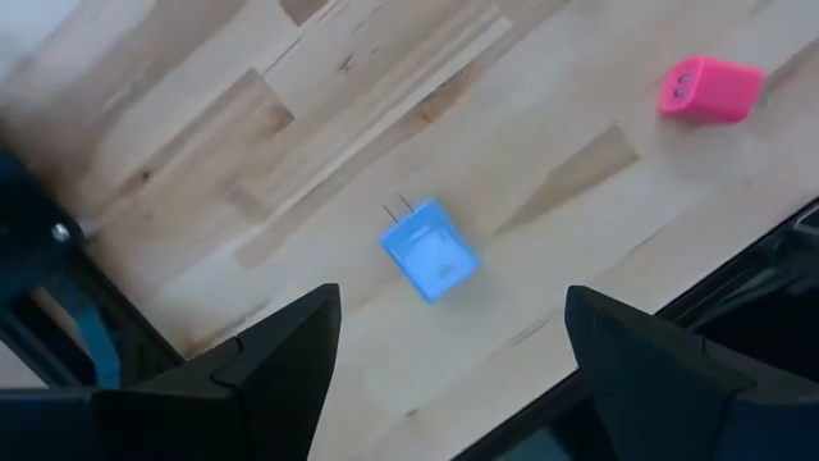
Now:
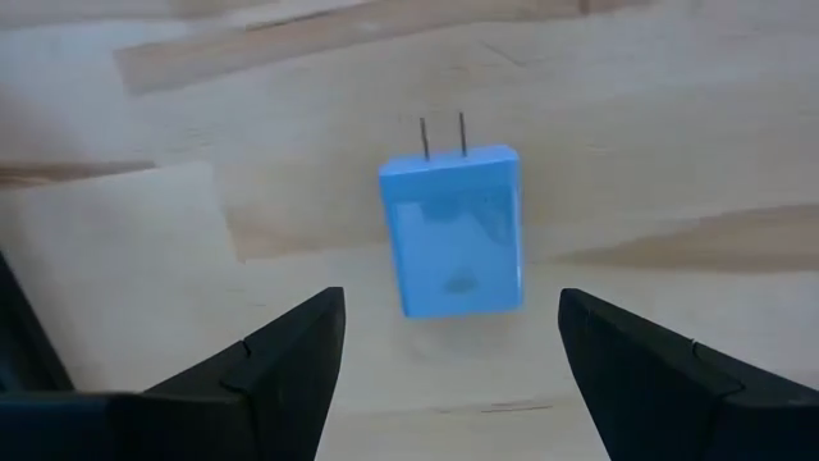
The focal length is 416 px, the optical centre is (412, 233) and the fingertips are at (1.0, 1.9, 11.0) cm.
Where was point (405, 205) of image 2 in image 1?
[397, 247]
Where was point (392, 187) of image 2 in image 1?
[387, 242]
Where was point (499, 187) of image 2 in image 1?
[436, 218]
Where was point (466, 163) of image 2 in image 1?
[415, 213]
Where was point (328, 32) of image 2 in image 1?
[324, 192]
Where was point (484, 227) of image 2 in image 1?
[439, 238]
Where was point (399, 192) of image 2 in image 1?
[391, 242]
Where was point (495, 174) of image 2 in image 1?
[431, 213]
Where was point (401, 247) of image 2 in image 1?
[407, 269]
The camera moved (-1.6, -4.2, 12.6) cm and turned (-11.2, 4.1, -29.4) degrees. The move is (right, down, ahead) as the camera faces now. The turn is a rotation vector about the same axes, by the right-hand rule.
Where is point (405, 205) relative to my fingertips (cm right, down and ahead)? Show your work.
Same point in image 1: (397, 247)
Lens distortion: small
Without the rotation = (397, 247) rotated by (11.2, -4.1, 29.4) degrees = (384, 151)
Parallax in y = 151 - 205 = -54 px
Pixels from centre = 151 - 233 = -82 px
Depth = (focal length · move down - pixels from centre · move ahead) / parallax = (416 · (-4.2) - (-82) · 12.6) / (-54) = (-1747.2 - (-1033.2)) / (-54) = -714 / (-54) = 13.2 cm
Right of the camera = (x - centre x) · depth / focal length = (405 - 412) · 13.2 / 416 = -0.2 cm
Down from the camera = (y - centre y) · depth / focal length = (205 - 233) · 13.2 / 416 = -0.9 cm
Offset = (right, down, depth) - fingertips = (-0.2, -0.9, 13.2) - (1.0, 1.9, 11.0) = (-1.2, -2.8, 2.2) cm
If I closed now, would that point be between the fingertips? no
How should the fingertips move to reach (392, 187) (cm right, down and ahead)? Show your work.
Same point in image 1: (387, 242)
Lens distortion: small
Without the rotation = (387, 242) rotated by (11.2, -4.1, 29.4) degrees = (377, 142)
Parallax in y = 142 - 187 = -45 px
Pixels from centre = 142 - 233 = -91 px
Depth = (focal length · move down - pixels from centre · move ahead) / parallax = (416 · (-4.2) - (-91) · 12.6) / (-45) = (-1747.2 - (-1146.6)) / (-45) = -600.6 / (-45) = 13.3 cm
Right of the camera = (x - centre x) · depth / focal length = (392 - 412) · 13.3 / 416 = -0.6 cm
Down from the camera = (y - centre y) · depth / focal length = (187 - 233) · 13.3 / 416 = -1.5 cm
Offset = (right, down, depth) - fingertips = (-0.6, -1.5, 13.3) - (1.0, 1.9, 11.0) = (-1.6, -3.4, 2.3) cm
If I closed now, would that point be between the fingertips? no
